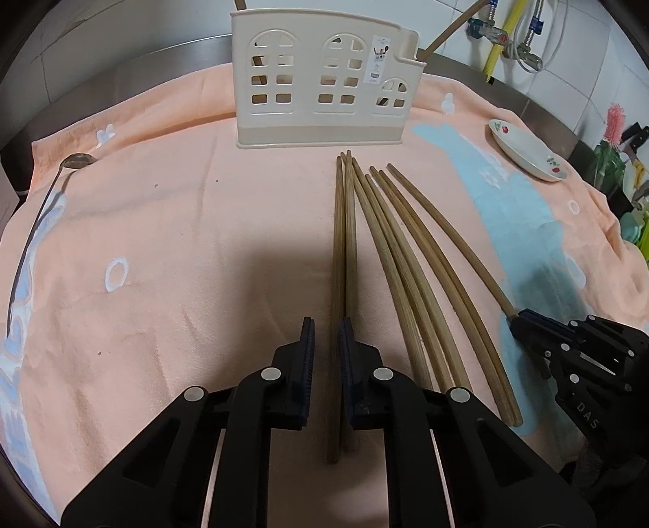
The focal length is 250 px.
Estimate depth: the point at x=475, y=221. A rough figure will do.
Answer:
8 in
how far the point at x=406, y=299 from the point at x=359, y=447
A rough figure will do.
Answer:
4 in
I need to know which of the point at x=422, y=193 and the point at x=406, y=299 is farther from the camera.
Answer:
the point at x=422, y=193
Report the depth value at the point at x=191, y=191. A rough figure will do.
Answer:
7 in
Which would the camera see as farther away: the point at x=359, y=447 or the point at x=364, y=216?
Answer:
the point at x=364, y=216
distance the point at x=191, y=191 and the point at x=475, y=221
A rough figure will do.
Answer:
10 in
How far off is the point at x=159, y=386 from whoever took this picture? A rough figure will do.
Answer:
4 in
